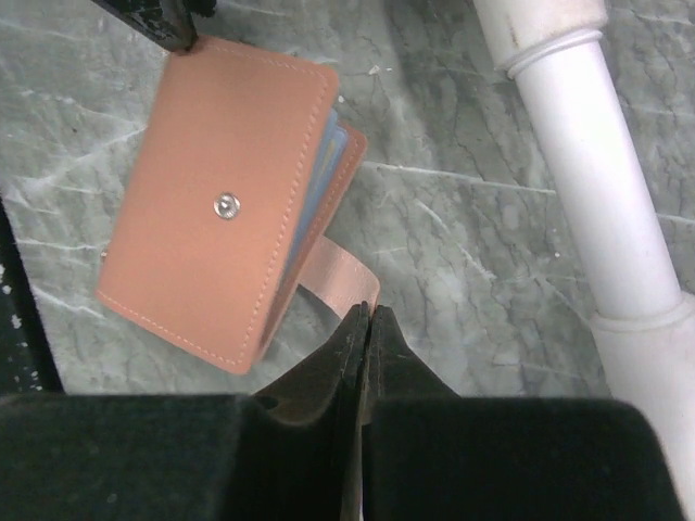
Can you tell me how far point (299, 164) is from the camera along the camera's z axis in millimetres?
150

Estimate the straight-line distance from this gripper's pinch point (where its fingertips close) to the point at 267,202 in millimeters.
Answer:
50

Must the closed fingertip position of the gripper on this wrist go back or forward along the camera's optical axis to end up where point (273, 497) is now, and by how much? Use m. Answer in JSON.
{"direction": "back", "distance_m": 0.107}

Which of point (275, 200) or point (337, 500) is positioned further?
point (275, 200)

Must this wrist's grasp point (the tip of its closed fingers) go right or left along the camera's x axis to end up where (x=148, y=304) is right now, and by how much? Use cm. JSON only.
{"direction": "left", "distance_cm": 7.8}

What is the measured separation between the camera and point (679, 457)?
0.455 feet

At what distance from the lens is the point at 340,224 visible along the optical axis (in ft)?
0.64

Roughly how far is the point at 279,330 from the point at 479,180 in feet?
0.34

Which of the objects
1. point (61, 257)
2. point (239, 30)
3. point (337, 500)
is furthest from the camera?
point (61, 257)

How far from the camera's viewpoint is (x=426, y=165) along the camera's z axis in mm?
189

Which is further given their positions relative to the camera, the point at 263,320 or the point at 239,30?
the point at 239,30

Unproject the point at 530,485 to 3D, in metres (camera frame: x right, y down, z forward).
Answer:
(0.011, 0.014, 0.029)

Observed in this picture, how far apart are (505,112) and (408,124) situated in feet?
0.13

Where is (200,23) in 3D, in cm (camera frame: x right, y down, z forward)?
(-5.7, -9.3, 18.9)

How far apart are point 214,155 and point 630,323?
14.3cm

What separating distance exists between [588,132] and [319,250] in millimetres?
102

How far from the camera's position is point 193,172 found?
0.537 feet

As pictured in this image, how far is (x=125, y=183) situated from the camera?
0.20m

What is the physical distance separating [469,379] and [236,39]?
17.0cm

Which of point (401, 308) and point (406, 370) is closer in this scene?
point (406, 370)

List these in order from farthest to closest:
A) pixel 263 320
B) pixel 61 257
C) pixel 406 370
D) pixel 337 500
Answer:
pixel 61 257, pixel 263 320, pixel 406 370, pixel 337 500

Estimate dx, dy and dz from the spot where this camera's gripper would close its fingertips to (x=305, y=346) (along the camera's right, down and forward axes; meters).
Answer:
(-0.025, 0.019, 0.056)

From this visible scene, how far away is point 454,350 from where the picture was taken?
0.20 meters

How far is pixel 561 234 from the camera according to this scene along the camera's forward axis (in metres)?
0.19

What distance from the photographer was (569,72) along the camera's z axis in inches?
4.96

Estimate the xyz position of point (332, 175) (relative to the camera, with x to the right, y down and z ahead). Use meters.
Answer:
(-0.005, -0.031, 0.172)

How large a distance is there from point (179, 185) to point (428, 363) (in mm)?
121
